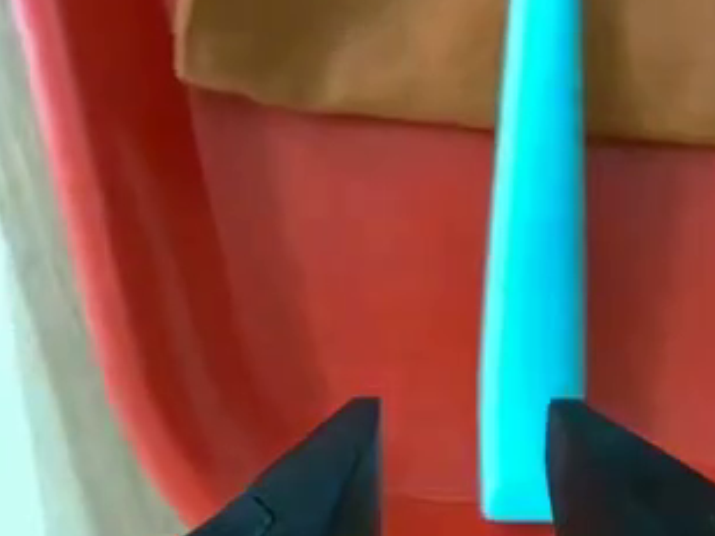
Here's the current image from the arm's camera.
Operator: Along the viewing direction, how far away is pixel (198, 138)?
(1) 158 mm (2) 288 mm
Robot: 1
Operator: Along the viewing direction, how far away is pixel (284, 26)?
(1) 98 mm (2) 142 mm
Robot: 2
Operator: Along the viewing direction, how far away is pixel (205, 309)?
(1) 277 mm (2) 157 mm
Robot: 2
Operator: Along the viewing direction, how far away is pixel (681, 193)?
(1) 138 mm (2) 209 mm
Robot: 1
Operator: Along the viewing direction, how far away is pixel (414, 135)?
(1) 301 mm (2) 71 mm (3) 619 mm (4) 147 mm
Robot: 4
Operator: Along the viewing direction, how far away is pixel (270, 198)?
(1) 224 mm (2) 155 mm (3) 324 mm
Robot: 2
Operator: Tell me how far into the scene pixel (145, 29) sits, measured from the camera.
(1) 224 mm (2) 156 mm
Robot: 2
